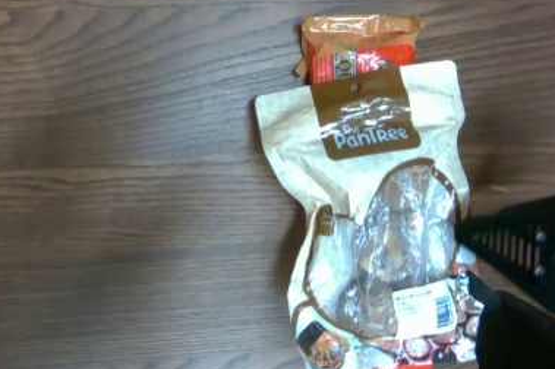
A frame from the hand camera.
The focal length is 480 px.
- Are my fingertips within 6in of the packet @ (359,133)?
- no
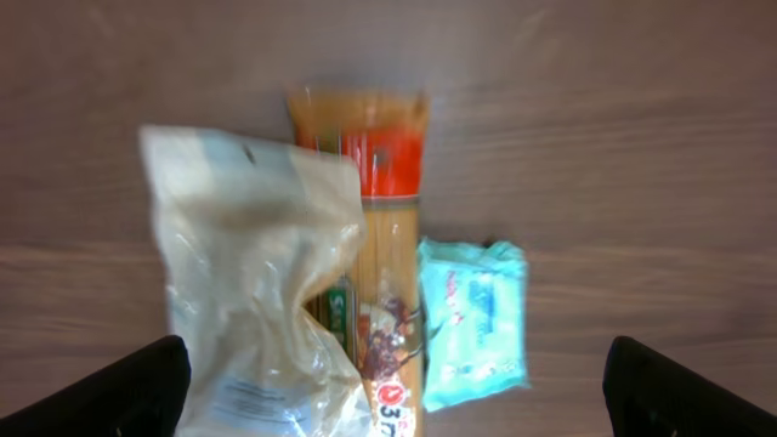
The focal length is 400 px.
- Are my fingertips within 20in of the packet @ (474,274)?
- yes
